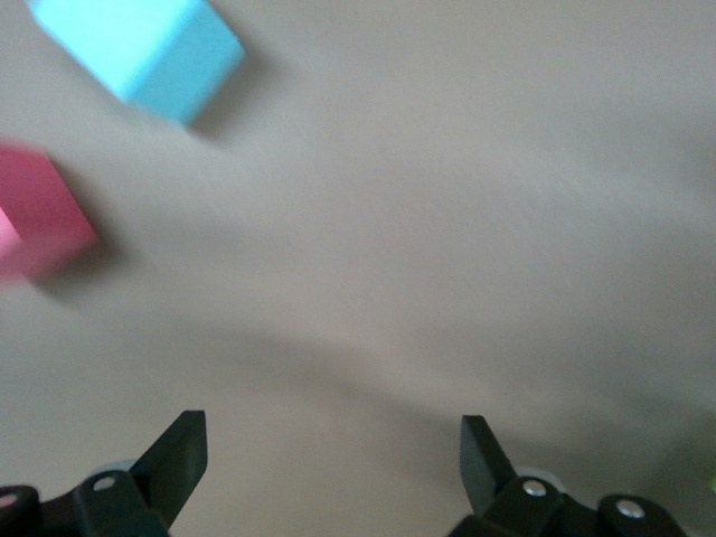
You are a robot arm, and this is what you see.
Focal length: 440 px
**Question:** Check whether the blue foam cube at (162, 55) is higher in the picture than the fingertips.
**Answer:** Yes.

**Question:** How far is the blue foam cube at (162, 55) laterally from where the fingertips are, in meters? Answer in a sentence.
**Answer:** The lateral shift required before the jaws line up with the blue foam cube at (162, 55) is 0.084 meters left.

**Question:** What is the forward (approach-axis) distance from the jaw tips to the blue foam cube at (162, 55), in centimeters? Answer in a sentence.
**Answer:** Along the gripper's pointing direction, the blue foam cube at (162, 55) lies ahead of the fingertips by 5.4 centimeters.

